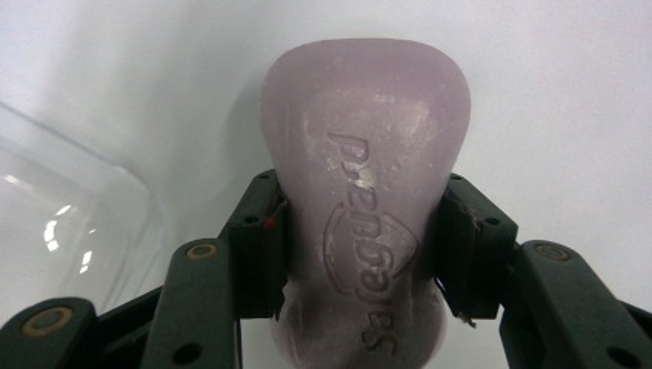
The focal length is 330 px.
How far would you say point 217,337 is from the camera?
0.162 feet

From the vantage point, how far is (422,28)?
110 millimetres

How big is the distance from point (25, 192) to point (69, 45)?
0.06 meters

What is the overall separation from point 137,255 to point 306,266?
0.268ft

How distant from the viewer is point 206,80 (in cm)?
11.2

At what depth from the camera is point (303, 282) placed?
0.08m

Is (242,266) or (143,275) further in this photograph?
(143,275)

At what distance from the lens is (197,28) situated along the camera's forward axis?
0.11 metres

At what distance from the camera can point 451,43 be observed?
4.37 inches

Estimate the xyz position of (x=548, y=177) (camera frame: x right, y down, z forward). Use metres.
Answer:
(0.082, -0.003, 0.122)

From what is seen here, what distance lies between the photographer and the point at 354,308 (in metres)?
0.08

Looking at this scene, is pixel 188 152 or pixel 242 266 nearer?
pixel 242 266

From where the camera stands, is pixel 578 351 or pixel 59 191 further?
pixel 59 191

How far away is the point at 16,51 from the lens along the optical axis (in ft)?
0.36

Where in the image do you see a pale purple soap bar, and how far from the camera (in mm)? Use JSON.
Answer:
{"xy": [366, 168], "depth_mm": 74}

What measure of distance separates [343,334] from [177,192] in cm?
7.9

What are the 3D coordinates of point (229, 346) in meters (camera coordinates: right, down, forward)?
(-0.014, 0.023, 0.048)

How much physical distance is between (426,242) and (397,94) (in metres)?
0.04
